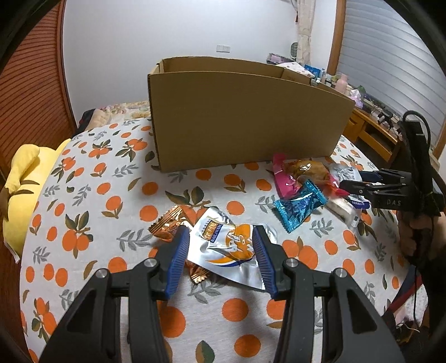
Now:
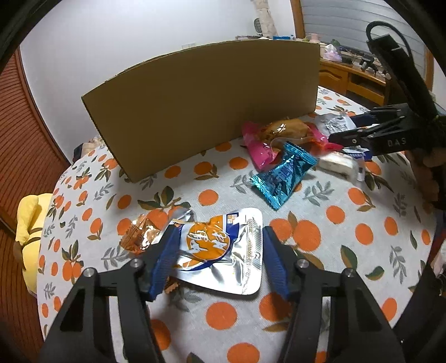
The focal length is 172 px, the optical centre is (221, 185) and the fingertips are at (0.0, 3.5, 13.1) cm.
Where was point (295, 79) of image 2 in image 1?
[326, 126]
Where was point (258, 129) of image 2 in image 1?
[285, 161]
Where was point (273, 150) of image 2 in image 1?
[297, 184]
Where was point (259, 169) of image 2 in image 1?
[282, 196]
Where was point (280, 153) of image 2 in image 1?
[301, 188]
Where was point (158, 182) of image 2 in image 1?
[188, 179]
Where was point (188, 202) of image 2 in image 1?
[217, 207]
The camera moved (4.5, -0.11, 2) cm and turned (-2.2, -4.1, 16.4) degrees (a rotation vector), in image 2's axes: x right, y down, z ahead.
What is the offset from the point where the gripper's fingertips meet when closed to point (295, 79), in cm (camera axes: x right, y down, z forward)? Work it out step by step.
Match in image 1: (326, 126)
Lens distortion: too large to triangulate
Estimated depth: about 18.2 cm
Right of the camera: about 9.9 cm
Down from the camera: about -14.0 cm
Offset = (right, down, depth) - fingertips = (9.9, -14.0, 18.2) - (0.0, 3.5, 13.1) = (9.9, -17.5, 5.1) cm
Between the fingers? no
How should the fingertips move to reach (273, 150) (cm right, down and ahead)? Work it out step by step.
Match in image 1: (297, 184)
Lens distortion: too large to triangulate
Estimated depth: about 16.1 cm
Right of the camera: about 5.1 cm
Down from the camera: about -3.4 cm
Offset = (right, down, depth) - fingertips = (5.1, -3.4, 16.1) - (0.0, 3.5, 13.1) = (5.1, -6.9, 3.0) cm
Between the fingers? no
